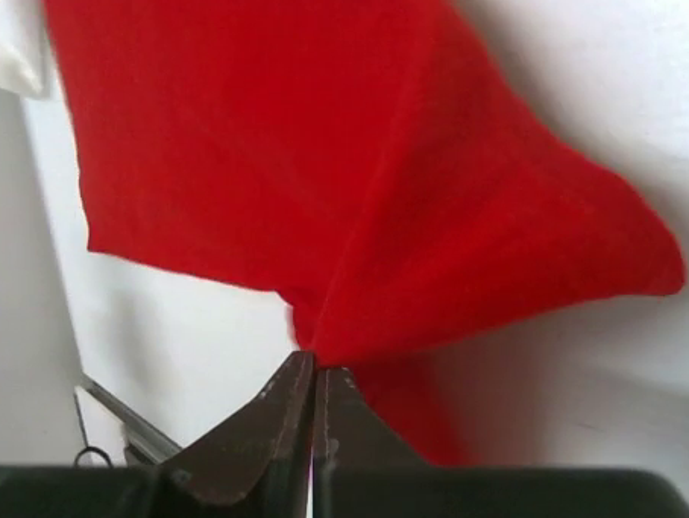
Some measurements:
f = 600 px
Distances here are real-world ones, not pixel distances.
est. distance the point at [67, 404] to the point at [522, 464]	76.4 cm
depth at the point at [522, 464]	24.1 cm
depth at the point at [43, 313]	79.9 cm
Euclidean distance the point at [43, 313] to the point at [559, 196]	78.3 cm
greater camera distance (the point at [487, 445], the point at [67, 404])	the point at [67, 404]
the point at [210, 316] distance from lens	46.2 cm
camera range to the point at [29, 283]	78.5 cm
camera range to the point at [559, 196]	18.4 cm
